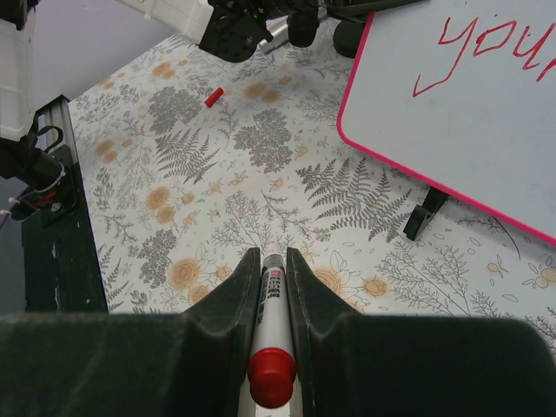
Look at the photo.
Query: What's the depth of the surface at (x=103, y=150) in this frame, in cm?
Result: Approximately 62.9 centimetres.
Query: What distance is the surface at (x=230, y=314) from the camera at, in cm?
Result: Approximately 8.1 centimetres.
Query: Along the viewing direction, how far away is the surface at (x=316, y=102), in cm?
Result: Approximately 50.5 centimetres.
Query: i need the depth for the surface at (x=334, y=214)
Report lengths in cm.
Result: Approximately 39.4 centimetres.
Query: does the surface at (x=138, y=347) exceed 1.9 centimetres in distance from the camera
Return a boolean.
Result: True
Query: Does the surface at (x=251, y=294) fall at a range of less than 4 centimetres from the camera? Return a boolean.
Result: False
